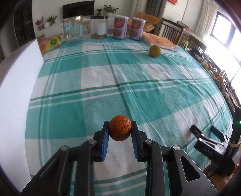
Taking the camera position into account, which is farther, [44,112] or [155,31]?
[155,31]

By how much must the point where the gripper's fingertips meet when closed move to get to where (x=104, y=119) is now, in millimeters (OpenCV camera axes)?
(-25, -1, 26)

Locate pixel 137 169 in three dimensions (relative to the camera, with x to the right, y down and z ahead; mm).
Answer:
(28, 108, 112)

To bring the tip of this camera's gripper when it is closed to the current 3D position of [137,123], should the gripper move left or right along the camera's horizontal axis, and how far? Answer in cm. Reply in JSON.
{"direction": "right", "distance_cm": 3.2}

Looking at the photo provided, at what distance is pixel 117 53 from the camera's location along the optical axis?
0.286 m

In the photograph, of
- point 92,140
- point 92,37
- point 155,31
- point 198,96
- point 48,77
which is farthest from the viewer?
point 155,31

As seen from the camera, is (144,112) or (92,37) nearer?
(144,112)

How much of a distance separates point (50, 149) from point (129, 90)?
0.193m

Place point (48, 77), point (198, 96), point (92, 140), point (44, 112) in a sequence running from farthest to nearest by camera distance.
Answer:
point (198, 96) > point (48, 77) > point (44, 112) > point (92, 140)

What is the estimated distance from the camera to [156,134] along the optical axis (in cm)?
15.0

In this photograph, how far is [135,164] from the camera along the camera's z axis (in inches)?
4.61

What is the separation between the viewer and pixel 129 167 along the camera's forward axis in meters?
0.114

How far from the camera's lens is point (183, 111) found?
0.187m

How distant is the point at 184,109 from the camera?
19.0cm

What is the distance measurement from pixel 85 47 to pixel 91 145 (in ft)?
1.117

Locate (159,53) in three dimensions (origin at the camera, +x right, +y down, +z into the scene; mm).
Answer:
(148, -168, 287)

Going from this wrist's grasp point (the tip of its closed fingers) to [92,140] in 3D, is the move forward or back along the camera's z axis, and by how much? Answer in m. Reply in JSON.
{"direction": "back", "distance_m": 0.057}

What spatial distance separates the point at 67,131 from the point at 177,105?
0.791 feet

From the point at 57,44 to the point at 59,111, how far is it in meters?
0.320

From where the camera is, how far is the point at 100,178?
99mm

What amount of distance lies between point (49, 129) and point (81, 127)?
2.58 inches

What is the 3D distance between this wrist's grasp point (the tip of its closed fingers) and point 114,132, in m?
0.034

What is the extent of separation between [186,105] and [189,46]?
331.5cm

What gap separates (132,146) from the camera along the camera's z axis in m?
0.135

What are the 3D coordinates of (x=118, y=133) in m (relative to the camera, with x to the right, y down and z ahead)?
(-0.001, 0.036, 0.096)

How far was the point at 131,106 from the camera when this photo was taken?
176mm

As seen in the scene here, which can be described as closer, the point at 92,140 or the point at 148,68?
the point at 92,140
